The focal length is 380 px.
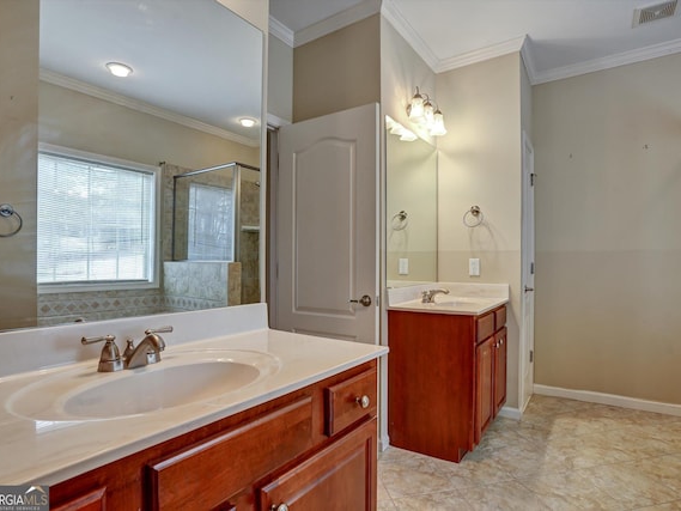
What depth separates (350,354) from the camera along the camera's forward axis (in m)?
1.14

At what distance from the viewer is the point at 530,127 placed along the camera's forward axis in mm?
3160

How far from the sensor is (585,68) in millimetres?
2989

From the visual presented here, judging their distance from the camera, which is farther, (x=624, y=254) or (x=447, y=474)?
(x=624, y=254)

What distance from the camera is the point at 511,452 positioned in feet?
7.27

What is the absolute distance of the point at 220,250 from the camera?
148 centimetres

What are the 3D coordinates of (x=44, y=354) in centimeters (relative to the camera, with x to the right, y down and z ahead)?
(-74, 25, 98)

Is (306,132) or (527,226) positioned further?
(527,226)

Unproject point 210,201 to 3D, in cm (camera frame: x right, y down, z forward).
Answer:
(-48, -20, 143)

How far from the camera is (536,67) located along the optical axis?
3072mm

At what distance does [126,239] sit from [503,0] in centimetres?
248

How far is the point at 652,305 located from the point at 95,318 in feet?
11.4

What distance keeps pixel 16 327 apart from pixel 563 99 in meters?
3.70

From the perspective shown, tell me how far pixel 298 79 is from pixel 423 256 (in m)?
1.52

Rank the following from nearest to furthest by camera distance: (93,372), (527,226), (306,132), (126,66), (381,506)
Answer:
1. (93,372)
2. (126,66)
3. (381,506)
4. (306,132)
5. (527,226)

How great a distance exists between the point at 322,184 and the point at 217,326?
1.25m

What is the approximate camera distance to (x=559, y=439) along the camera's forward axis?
235 centimetres

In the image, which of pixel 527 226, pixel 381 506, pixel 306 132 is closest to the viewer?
pixel 381 506

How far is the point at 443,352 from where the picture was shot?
215 cm

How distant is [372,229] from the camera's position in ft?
7.20

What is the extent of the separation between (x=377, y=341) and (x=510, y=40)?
91.1 inches

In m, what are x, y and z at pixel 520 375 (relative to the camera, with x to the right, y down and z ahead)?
(1.29, 0.86, 2.68)

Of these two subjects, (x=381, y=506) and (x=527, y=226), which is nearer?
(x=381, y=506)
